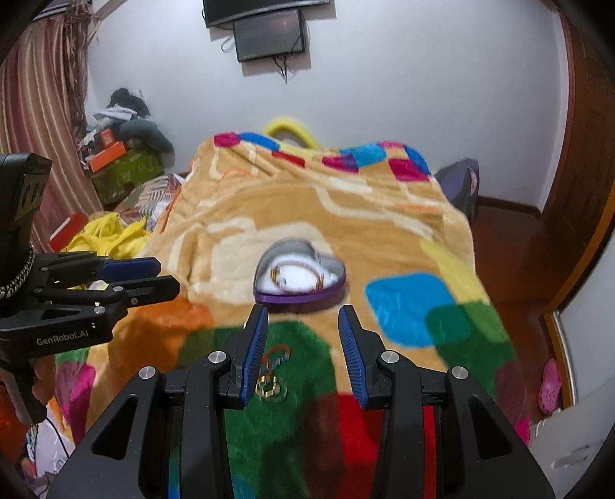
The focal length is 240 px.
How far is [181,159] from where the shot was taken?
1.59m

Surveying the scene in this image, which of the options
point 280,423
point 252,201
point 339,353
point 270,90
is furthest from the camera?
point 270,90

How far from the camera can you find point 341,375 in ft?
0.59

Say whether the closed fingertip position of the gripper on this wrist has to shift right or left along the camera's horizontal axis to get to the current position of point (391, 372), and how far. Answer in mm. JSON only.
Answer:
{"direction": "right", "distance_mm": 29}

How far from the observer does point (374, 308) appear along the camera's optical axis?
242mm

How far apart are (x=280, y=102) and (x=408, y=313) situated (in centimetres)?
142.2

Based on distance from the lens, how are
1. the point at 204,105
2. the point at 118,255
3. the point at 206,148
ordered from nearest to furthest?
the point at 118,255 < the point at 206,148 < the point at 204,105

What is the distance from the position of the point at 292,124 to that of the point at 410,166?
3.074 ft

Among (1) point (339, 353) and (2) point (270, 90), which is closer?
(1) point (339, 353)

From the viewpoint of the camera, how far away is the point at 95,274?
0.433 ft

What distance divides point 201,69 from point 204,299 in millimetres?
1595

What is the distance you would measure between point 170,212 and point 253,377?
66.9 centimetres

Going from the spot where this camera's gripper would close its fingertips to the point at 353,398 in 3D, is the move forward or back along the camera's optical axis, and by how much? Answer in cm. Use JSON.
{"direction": "forward", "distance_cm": 3.6}

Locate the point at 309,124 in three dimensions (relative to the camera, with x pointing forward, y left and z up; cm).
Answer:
(129.8, -5.7, 79.6)

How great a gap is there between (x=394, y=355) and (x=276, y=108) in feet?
4.99

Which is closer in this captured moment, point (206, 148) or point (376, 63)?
point (206, 148)

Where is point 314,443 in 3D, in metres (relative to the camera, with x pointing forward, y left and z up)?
(0.140, -0.012, -0.146)

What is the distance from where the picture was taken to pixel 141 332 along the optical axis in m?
0.20

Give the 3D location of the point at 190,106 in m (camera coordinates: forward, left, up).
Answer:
(1.287, 0.755, 1.026)

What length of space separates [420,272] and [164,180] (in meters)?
1.18

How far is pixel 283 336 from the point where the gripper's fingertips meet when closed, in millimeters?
106

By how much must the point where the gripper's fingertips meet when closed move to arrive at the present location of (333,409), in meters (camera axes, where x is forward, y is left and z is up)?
(0.032, -0.026, -0.089)

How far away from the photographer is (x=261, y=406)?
0.554 ft

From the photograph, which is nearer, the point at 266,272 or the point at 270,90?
the point at 266,272

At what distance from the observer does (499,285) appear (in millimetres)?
894

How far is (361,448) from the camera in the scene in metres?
0.13

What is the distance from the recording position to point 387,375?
2.75 inches
